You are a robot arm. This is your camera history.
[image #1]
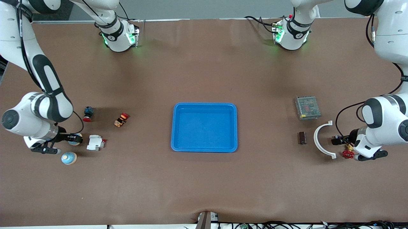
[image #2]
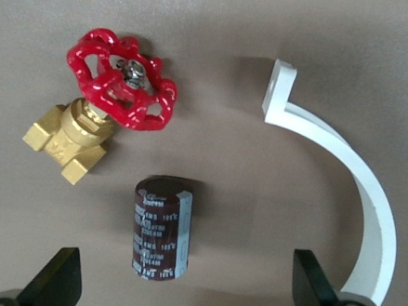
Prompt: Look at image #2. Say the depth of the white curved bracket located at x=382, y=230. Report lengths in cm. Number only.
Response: 17.3

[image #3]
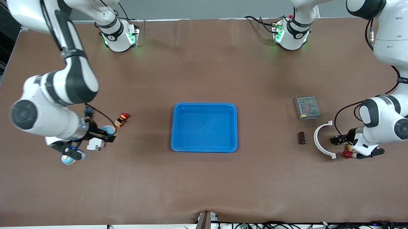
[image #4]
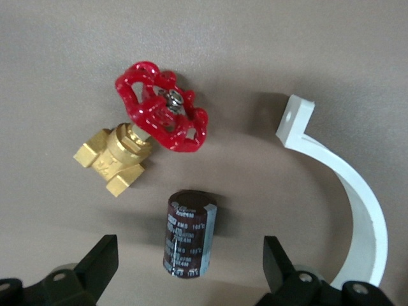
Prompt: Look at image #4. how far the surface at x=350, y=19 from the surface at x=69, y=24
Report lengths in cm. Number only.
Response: 15.5

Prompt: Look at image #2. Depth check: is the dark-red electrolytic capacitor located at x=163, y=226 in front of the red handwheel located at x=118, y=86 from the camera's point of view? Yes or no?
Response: no

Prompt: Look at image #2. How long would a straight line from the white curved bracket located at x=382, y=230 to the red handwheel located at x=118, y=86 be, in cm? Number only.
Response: 13.9

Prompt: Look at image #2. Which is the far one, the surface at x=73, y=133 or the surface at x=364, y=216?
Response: surface at x=364, y=216

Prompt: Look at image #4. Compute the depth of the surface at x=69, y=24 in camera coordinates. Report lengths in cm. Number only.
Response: 13.9

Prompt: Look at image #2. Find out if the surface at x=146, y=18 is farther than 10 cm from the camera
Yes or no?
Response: yes

